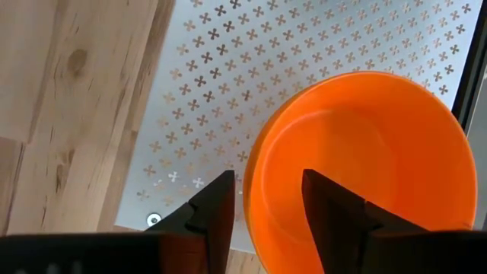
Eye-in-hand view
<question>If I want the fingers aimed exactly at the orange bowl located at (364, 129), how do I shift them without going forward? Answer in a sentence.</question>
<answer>To aim the arm at the orange bowl located at (364, 129), jog it 2.3 in right and 0.3 in up.</answer>
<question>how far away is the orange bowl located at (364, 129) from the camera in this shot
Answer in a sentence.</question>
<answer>The orange bowl located at (364, 129) sits 5.8 in from the camera.</answer>
